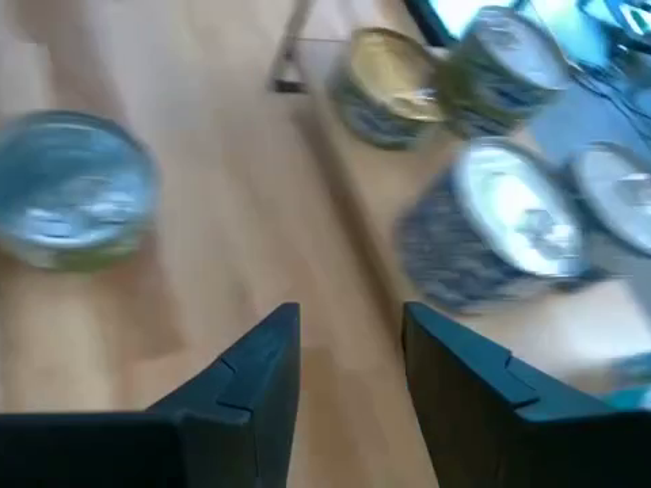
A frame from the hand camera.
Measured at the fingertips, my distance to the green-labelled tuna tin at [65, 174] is 19.2 cm.
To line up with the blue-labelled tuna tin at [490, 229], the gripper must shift right.
